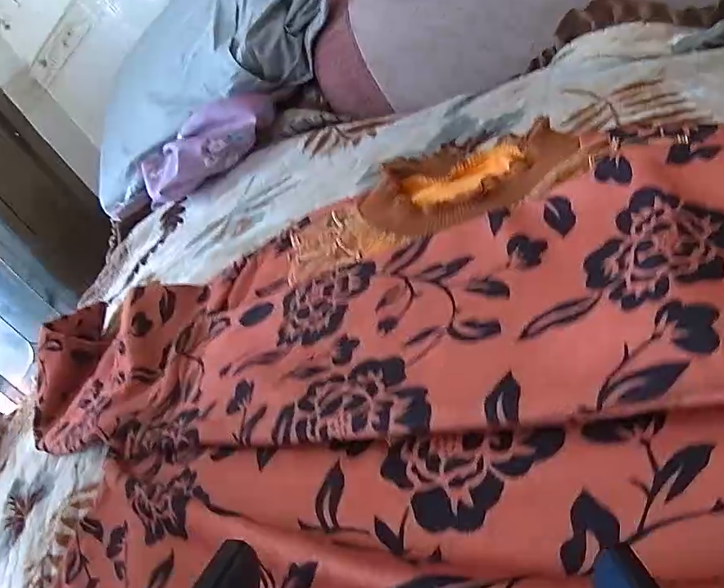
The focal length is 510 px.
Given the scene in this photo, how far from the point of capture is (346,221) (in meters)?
0.367

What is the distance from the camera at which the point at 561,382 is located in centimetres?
16.6

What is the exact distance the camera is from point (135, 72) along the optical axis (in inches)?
33.74

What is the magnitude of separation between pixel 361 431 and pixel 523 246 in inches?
4.66

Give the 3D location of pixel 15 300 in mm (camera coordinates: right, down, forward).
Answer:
(-834, -35, 1007)

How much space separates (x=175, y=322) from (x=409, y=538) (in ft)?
1.064

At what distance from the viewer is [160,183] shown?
0.676 metres

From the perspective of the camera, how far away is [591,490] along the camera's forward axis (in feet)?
0.453

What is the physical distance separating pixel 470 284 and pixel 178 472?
198mm

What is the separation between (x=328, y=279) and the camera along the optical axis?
1.048 ft

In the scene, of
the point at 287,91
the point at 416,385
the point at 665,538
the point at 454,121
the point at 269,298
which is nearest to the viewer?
the point at 665,538

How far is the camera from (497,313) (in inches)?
8.38

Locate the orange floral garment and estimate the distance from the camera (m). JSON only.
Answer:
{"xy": [575, 402], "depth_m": 0.157}

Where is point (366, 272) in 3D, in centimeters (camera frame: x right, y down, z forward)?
(0.3, -1.3, 29.9)

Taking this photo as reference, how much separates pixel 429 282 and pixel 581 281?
0.274 feet

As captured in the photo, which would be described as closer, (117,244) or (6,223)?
(117,244)

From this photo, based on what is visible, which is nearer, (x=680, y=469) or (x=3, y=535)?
(x=680, y=469)

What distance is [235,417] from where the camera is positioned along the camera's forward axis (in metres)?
0.265
